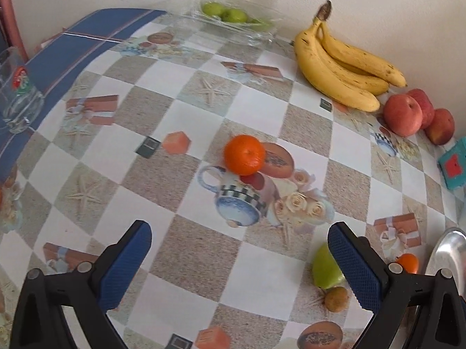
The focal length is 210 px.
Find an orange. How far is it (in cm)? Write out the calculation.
Location: (244, 152)
Edges: (223, 155), (265, 155)
Size in the image = 265 − 223 = 42 px
Real size ≈ 3.9 cm
Distance = focal length × real size / size in the image = 210 × 3.9 / 42 = 19.5 cm
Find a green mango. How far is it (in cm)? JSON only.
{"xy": [325, 271], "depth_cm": 14.9}
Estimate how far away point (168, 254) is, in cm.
16.5
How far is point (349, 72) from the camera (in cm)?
29.0
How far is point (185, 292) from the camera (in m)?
0.151
